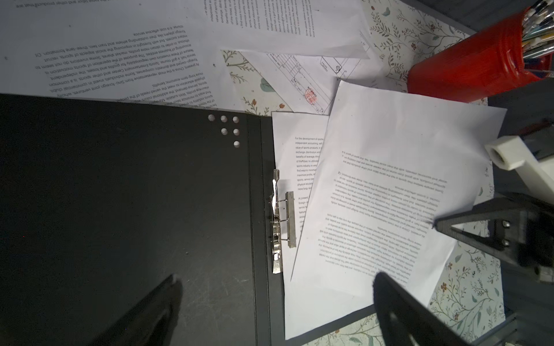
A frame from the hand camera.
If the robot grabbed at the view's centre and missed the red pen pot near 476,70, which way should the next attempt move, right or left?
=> right
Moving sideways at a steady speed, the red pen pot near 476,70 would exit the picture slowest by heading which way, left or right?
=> left
